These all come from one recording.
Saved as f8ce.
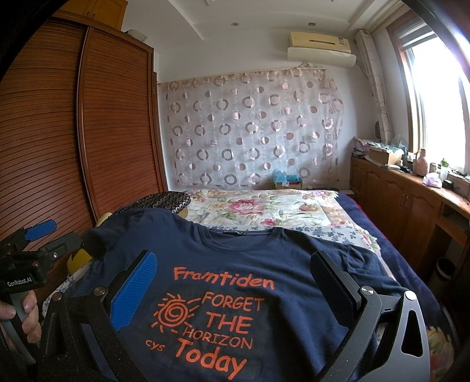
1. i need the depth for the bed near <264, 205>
1.26 m
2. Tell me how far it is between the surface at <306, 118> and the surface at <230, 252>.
1.98 m
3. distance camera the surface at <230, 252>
0.37 m
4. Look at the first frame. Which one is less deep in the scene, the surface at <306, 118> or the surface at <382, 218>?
The surface at <382, 218>
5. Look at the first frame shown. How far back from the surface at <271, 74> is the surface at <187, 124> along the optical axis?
0.38 m
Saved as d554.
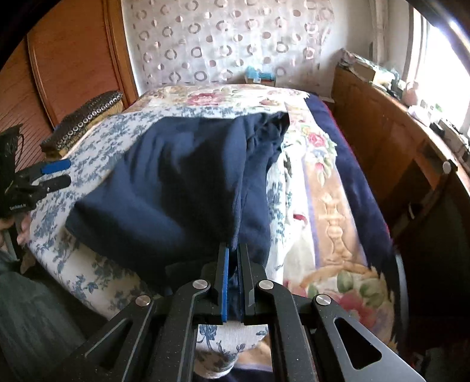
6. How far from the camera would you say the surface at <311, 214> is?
0.53 m
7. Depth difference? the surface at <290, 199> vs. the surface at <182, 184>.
0.35 m
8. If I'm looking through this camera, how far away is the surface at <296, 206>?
0.55 m
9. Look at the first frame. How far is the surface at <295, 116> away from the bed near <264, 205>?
1.25 m
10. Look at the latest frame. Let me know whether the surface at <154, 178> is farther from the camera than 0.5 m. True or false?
False
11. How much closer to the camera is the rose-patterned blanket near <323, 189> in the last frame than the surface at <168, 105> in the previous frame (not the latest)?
1.44 m
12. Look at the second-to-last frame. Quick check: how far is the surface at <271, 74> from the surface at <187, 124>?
1.21 m
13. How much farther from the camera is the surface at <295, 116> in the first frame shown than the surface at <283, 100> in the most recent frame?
0.71 m
